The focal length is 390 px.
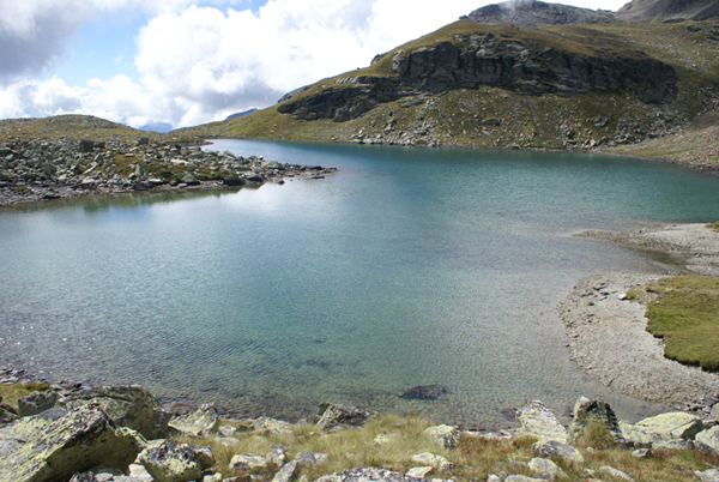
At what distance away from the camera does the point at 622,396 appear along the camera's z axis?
1941 cm

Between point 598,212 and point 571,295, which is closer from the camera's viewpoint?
point 571,295

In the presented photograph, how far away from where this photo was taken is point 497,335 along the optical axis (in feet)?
80.9

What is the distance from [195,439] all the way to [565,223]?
4976 cm

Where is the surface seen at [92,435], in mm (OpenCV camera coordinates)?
(-6323, 4618, 9328)

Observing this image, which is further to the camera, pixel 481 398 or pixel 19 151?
pixel 19 151

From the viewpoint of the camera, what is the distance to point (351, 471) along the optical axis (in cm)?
1062

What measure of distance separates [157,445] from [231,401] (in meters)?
8.35

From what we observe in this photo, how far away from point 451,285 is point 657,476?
69.2 feet

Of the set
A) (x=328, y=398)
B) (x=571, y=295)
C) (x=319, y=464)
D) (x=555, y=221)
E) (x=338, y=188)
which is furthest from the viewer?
(x=338, y=188)

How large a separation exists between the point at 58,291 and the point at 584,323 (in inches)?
1491

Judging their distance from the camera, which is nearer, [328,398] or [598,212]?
[328,398]

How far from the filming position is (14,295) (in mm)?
29156

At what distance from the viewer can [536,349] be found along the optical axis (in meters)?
23.2

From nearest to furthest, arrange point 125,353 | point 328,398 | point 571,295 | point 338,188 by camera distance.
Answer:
point 328,398 → point 125,353 → point 571,295 → point 338,188

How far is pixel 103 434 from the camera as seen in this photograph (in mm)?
9547

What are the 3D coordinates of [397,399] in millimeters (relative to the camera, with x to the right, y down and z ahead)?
(1841, 7745, 19188)

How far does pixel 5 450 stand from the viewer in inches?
361

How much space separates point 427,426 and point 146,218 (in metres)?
51.0

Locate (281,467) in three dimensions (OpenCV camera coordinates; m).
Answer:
(-2.31, 6.66, 11.60)

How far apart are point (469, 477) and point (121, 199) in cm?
7220

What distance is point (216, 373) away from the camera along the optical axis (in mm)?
21047

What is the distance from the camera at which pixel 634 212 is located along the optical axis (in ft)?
186
